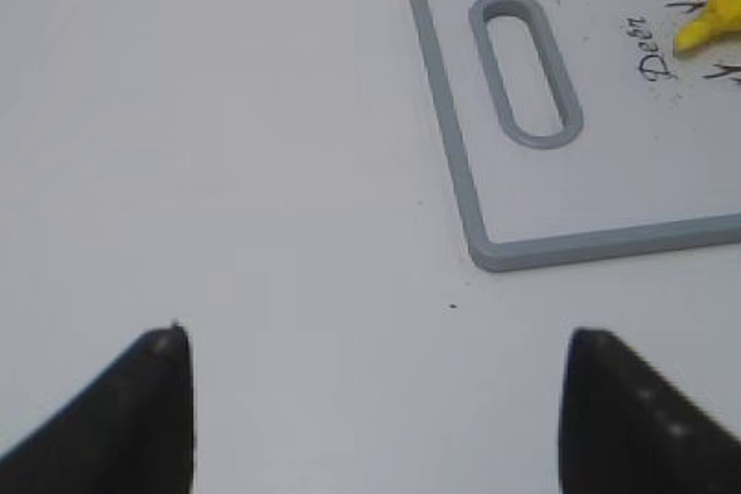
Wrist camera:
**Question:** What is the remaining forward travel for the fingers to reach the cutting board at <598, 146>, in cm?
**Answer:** About 30.3 centimeters.

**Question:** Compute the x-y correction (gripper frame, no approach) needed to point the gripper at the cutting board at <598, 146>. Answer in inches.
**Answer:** It's 4.3 inches to the right and 2.9 inches down.

